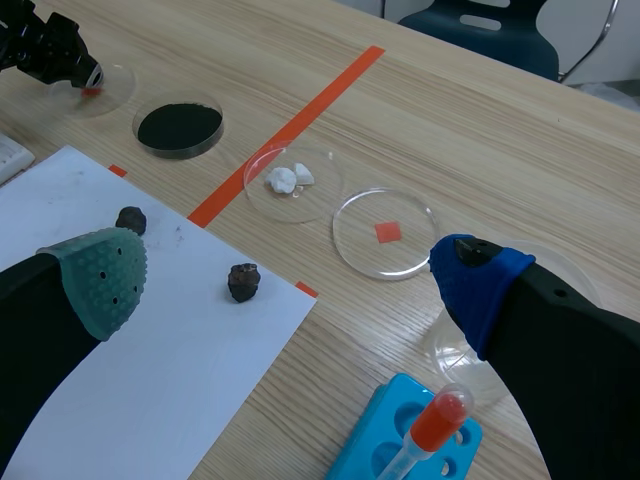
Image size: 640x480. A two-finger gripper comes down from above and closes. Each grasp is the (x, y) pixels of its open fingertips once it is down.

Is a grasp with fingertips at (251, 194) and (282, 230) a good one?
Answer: No

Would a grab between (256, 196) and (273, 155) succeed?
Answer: No

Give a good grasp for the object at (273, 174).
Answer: [[279, 203], [299, 161]]

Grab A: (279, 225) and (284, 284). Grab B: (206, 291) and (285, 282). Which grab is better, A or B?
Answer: B

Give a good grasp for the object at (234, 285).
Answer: [[217, 295], [273, 271]]

